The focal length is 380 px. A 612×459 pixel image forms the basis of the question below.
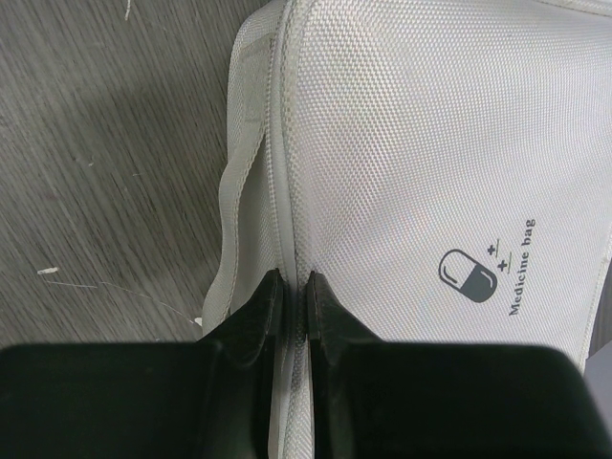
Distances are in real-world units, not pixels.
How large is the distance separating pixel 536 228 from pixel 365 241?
4.06 inches

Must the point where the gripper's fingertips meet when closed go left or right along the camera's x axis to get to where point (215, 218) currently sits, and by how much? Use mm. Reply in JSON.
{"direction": "left", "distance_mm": 44}

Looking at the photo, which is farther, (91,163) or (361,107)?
(91,163)

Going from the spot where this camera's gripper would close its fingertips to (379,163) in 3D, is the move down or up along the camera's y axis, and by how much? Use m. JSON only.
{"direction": "up", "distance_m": 0.044}

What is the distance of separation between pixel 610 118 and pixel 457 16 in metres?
0.113

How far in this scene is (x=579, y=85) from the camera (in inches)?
6.58

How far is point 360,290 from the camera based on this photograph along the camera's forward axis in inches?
6.11

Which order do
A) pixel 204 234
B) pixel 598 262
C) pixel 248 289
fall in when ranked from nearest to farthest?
1. pixel 248 289
2. pixel 204 234
3. pixel 598 262

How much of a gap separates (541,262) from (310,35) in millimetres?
171

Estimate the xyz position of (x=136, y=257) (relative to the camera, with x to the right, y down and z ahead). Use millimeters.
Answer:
(-84, 12, 191)

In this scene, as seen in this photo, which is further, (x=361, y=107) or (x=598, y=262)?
(x=598, y=262)

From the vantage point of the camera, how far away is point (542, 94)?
0.522ft

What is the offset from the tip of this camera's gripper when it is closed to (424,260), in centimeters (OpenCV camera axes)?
(5.6, -0.6, 1.4)

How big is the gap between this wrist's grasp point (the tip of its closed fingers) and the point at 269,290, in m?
0.032

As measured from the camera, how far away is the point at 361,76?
12.3 cm

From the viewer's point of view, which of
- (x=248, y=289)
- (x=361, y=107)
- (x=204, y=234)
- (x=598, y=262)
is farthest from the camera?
(x=598, y=262)

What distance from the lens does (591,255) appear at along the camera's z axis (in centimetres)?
21.9

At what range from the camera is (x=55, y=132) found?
162mm

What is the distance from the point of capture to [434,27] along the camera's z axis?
12.8cm

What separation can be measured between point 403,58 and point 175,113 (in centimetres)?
11.0

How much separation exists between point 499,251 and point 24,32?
9.01 inches

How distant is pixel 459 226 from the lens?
0.165m

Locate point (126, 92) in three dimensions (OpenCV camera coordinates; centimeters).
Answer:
(-7.9, -6.5, 17.0)

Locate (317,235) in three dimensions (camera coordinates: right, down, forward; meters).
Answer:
(0.006, 0.001, 0.137)

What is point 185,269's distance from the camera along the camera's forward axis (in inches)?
8.02

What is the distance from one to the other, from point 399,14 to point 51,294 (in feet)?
0.625
